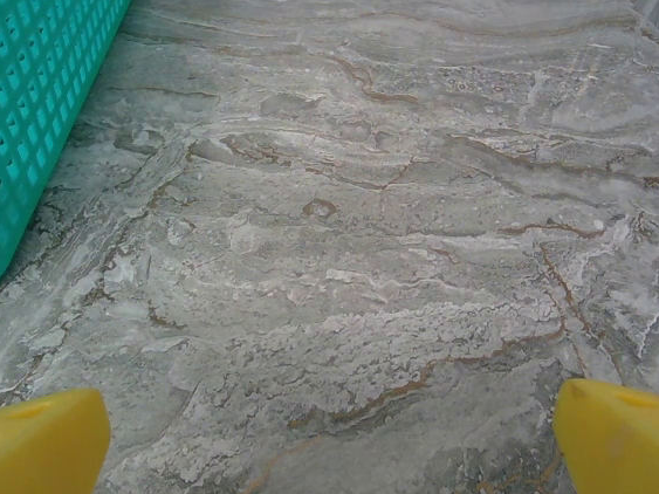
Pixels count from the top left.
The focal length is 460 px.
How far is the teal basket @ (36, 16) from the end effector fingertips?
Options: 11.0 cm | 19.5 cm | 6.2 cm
19.5 cm
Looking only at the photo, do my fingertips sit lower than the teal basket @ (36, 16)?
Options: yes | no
yes
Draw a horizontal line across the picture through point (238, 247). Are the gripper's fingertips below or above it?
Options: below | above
below
